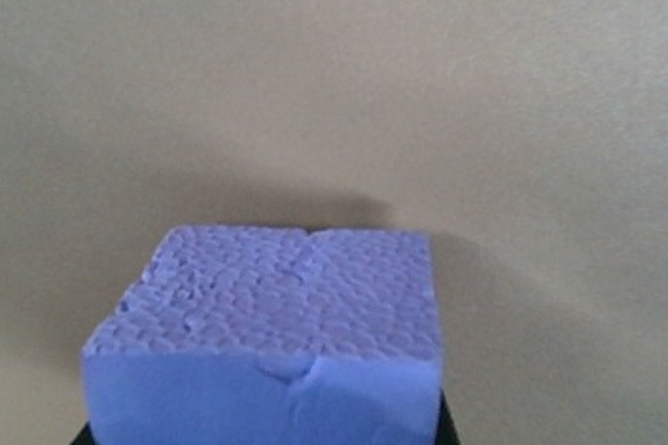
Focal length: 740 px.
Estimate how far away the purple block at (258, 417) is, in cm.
12.2
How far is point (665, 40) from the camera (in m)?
0.169
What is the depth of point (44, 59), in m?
0.186
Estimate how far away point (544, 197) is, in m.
0.180
